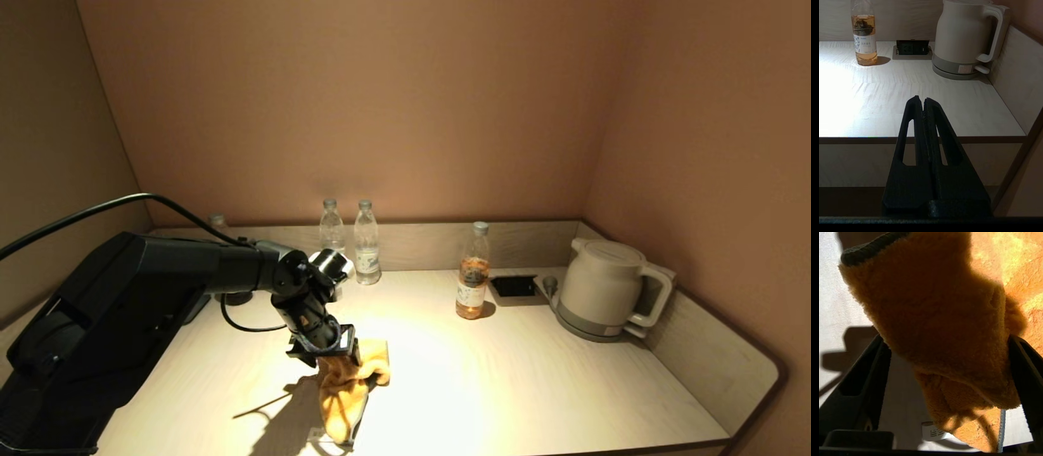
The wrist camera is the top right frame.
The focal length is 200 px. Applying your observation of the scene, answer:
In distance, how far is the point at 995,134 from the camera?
41.1cm

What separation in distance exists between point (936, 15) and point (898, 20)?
0.139 metres

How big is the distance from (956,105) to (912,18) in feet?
1.435

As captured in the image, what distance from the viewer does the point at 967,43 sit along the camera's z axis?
505mm

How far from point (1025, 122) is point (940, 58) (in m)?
0.267

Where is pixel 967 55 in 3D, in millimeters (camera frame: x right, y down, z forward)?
(89, -142, 523)

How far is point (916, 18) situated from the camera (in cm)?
73.8

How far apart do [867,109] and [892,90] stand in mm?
94

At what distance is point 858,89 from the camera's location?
49.0 cm

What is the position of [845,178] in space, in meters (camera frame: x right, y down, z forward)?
(-0.190, 0.148, 0.427)

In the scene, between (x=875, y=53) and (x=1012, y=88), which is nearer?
(x=1012, y=88)

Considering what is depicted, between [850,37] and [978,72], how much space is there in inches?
19.88

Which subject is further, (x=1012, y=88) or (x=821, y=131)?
(x=1012, y=88)

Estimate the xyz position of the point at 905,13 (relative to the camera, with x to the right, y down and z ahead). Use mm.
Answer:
(-95, -358, 723)

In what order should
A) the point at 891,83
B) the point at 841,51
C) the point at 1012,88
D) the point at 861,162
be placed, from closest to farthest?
the point at 861,162, the point at 1012,88, the point at 891,83, the point at 841,51

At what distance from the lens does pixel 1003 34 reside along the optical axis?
469 millimetres

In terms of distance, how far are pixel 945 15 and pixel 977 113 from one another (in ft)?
0.847

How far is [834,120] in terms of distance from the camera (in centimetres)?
39.4

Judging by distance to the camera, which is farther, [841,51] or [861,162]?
[841,51]

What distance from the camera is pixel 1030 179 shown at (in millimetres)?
448

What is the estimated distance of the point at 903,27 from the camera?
2.465 feet

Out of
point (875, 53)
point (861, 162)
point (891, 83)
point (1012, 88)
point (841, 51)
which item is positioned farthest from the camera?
point (841, 51)

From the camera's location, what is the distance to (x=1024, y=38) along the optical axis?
414 mm
